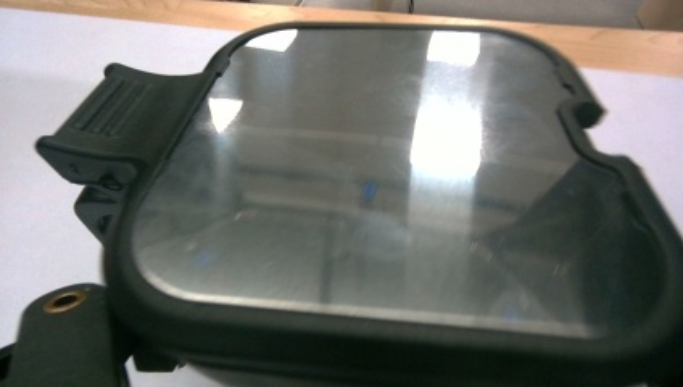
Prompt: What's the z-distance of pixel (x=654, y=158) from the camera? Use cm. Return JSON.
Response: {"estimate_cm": 16}

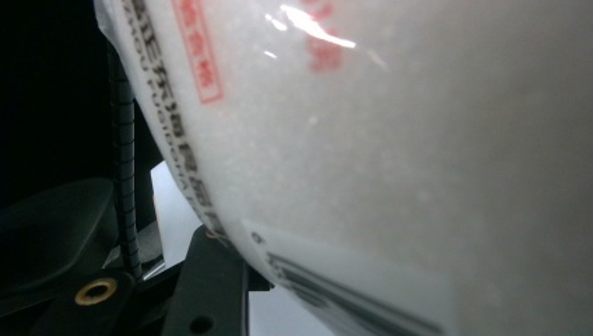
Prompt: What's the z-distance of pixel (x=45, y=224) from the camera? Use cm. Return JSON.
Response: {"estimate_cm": 18}

